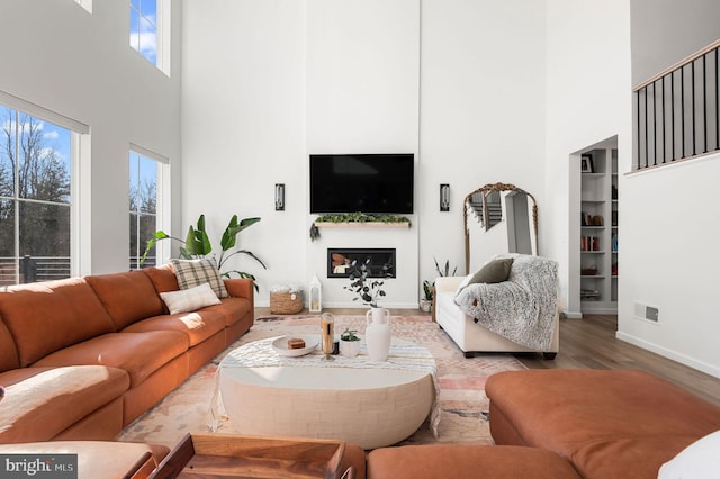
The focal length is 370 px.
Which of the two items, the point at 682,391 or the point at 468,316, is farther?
the point at 468,316

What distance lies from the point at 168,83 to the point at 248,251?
8.56 ft

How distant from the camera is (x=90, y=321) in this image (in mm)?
2391

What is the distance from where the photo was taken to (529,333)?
120 inches

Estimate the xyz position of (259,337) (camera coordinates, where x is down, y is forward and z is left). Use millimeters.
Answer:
(1005, 3766, 1028)

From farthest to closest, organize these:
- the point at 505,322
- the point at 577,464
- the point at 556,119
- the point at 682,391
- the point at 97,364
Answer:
the point at 556,119 → the point at 505,322 → the point at 97,364 → the point at 682,391 → the point at 577,464

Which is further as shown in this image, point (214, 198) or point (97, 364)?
point (214, 198)

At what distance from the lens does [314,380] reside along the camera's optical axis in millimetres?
1794

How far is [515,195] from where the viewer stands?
5387 millimetres

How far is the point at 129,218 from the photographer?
14.4 ft

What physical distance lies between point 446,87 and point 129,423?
5.35 metres

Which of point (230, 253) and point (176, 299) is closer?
point (176, 299)

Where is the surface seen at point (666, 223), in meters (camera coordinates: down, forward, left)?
(-0.14, 3.27, -2.72)

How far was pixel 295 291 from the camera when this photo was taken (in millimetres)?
5082

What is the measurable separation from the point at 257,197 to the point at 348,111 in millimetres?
1852

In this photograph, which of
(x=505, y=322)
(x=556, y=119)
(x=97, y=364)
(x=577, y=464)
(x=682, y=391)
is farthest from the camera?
(x=556, y=119)

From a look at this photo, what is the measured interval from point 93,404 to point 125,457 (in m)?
0.84

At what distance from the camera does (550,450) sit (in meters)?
1.13

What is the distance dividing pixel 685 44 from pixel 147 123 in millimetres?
6179

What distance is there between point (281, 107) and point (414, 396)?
4866 millimetres

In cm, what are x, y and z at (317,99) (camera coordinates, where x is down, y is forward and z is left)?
(-205, 540, 62)

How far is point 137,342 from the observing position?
2229mm

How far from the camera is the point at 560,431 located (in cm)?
117
